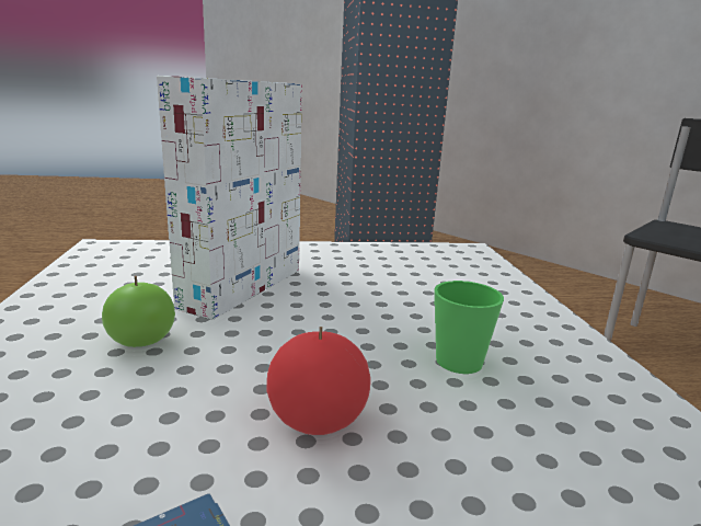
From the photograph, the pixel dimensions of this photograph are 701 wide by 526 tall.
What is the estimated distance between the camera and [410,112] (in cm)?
189.8

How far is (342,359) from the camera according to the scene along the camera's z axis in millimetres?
368

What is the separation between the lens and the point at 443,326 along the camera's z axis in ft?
1.572

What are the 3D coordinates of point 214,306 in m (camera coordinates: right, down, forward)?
(-0.157, 0.050, 0.570)

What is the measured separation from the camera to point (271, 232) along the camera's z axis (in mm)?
650

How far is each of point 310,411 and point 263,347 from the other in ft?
0.570

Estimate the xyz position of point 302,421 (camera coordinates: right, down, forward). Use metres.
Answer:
(-0.035, 0.116, 0.362)

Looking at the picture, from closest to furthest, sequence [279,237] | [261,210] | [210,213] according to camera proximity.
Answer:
[210,213], [261,210], [279,237]

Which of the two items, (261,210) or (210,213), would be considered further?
(261,210)

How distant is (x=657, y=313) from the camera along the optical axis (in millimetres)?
2224

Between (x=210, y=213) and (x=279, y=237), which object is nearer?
(x=210, y=213)

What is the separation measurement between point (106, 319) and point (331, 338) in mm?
239

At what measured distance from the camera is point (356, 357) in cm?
37.9

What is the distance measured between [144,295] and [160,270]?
0.787 feet

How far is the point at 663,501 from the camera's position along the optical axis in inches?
13.52

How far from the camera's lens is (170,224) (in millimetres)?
558

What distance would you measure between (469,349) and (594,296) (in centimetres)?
219.2

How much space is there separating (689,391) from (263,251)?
5.389ft

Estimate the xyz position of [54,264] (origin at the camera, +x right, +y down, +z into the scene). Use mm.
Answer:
(-425, 2, 714)

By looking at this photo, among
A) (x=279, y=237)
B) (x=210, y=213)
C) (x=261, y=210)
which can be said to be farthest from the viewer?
(x=279, y=237)

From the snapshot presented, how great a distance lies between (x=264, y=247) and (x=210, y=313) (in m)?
0.117

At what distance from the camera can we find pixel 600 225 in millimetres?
2621
